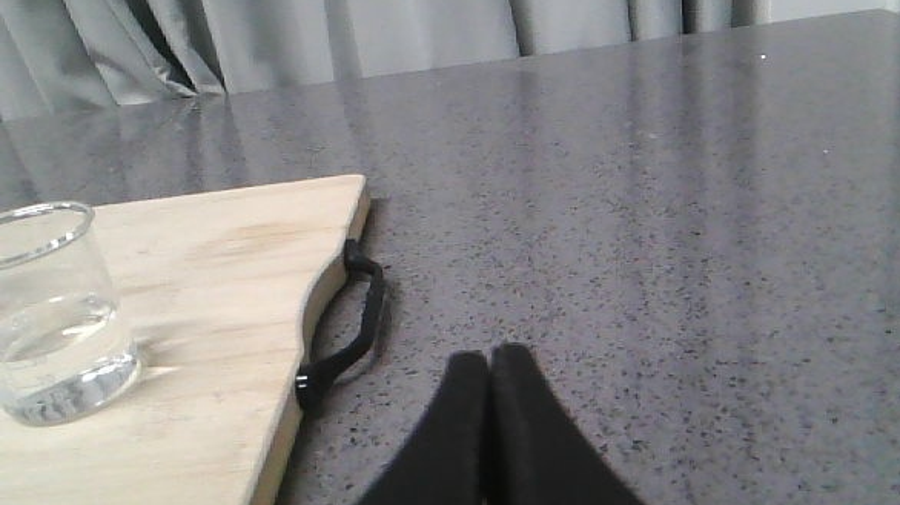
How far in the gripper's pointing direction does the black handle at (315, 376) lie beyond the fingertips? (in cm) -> 12.9 cm.
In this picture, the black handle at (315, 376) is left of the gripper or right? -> Left.
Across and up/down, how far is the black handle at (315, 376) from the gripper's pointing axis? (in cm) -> 6.3 cm to the left and 8.1 cm down.
